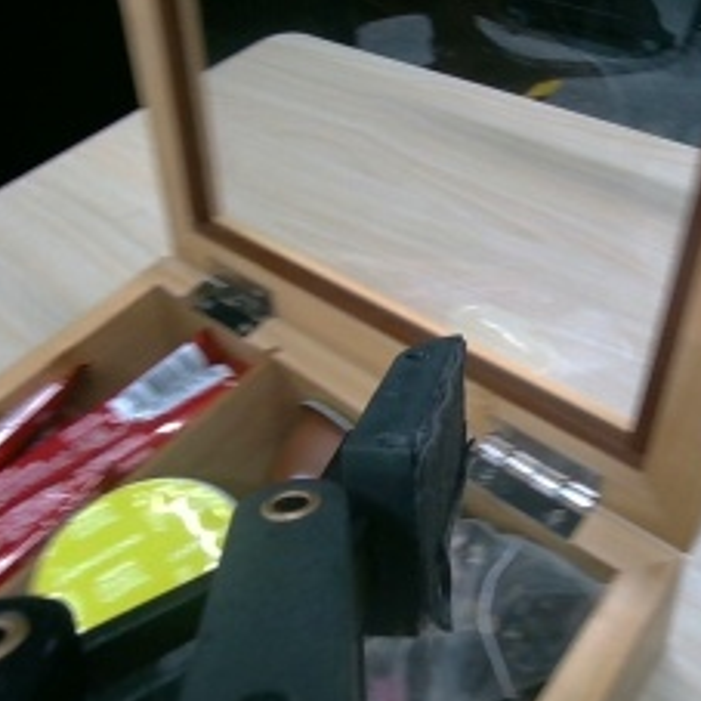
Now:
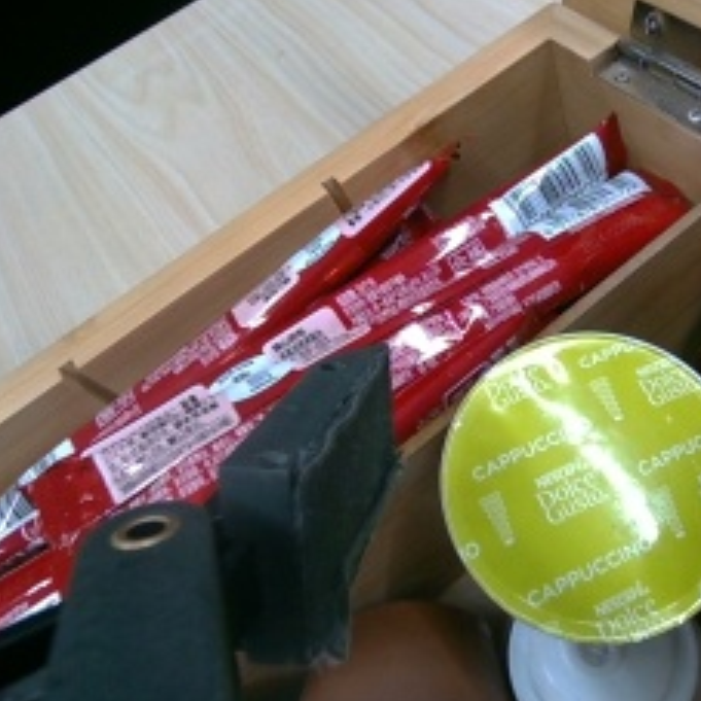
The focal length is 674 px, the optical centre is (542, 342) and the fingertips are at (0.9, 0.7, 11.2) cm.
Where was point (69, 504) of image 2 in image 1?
out of view
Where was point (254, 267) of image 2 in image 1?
out of view
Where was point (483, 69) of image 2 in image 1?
[104, 310]
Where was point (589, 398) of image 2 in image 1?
[138, 523]
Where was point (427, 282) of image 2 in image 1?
[53, 464]
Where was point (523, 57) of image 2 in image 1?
[138, 298]
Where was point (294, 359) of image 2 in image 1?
out of view
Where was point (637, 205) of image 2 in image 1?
[219, 387]
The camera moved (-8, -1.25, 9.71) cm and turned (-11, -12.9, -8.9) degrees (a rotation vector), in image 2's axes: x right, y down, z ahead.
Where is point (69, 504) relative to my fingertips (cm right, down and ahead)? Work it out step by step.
In image 1: out of view, so can't triangulate
Depth ~ 11.8 cm
Right of the camera = (x - centre x) * depth / focal length = (69 - 542) * 11.8 / 674 = -8.3 cm
Down from the camera = (y - centre y) * depth / focal length = (504 - 342) * 11.8 / 674 = 2.8 cm
Offset = (right, down, depth) - fingertips = (-8.3, 2.8, 11.8) - (0.9, 0.7, 11.2) = (-9.2, 2.1, 0.6) cm
Between the fingers? no
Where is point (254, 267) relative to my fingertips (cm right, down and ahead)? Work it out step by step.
In image 1: out of view, so can't triangulate
Depth ~ 15.5 cm
Right of the camera = (x - centre x) * depth / focal length = (254 - 542) * 15.5 / 674 = -6.6 cm
Down from the camera = (y - centre y) * depth / focal length = (267 - 342) * 15.5 / 674 = -1.7 cm
Offset = (right, down, depth) - fingertips = (-6.6, -1.7, 15.5) - (0.9, 0.7, 11.2) = (-7.5, -2.4, 4.3) cm
Between the fingers? no
